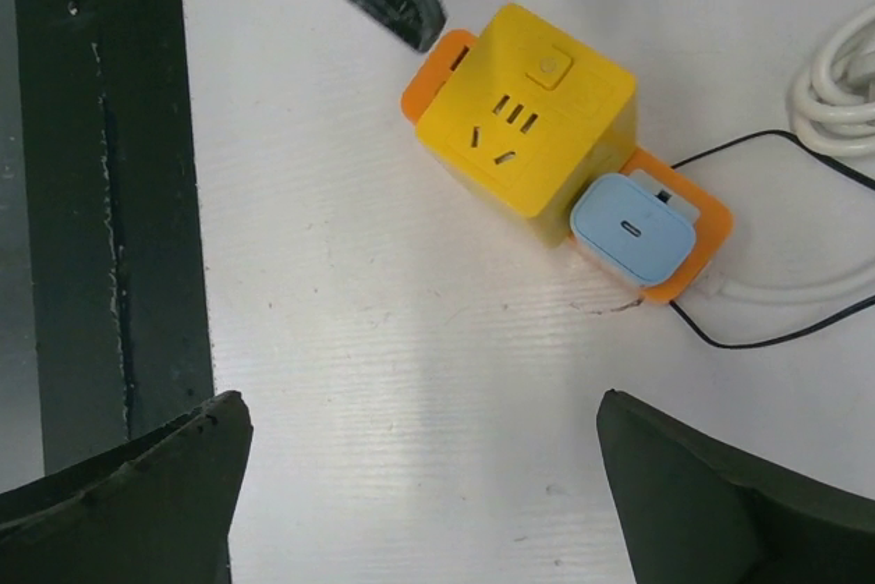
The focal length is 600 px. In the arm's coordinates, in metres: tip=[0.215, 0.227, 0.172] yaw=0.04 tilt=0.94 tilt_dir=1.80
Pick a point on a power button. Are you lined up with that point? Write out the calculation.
Power button: at (549, 64)
Going straight down, the gripper lands at: (508, 379)
Offset right in the picture ≈ 0.027 m
Offset up in the picture ≈ 0.111 m
Picture right, in the arm's axes = (cos(yaw), sin(yaw)) = (cos(0.04), sin(0.04)) = (0.999, 0.040)
Picture up, in the arm's axes = (-sin(yaw), cos(yaw)) = (-0.040, 0.999)
Move = offset right * picture right + offset up * picture up = 0.027 * (0.999, 0.040) + 0.111 * (-0.040, 0.999) = (0.023, 0.112) m
New position = tip + move = (0.215, 0.227) + (0.023, 0.112) = (0.238, 0.339) m
Distance to move = sqrt(0.023^2 + 0.112^2) = 0.114 m
Lined up (within 0.02 m)? 0.114 >= 0.02, so no
